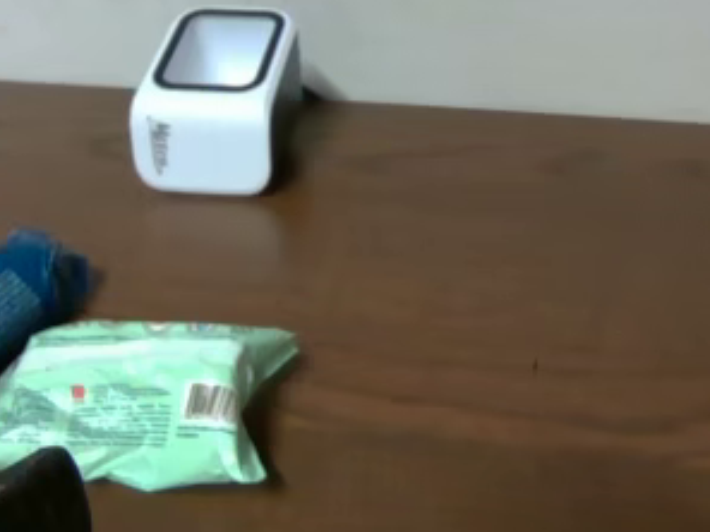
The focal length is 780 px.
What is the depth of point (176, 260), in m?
0.438
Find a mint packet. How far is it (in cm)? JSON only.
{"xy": [123, 391], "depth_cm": 30.0}
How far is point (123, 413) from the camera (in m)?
0.296
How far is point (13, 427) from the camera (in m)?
0.292
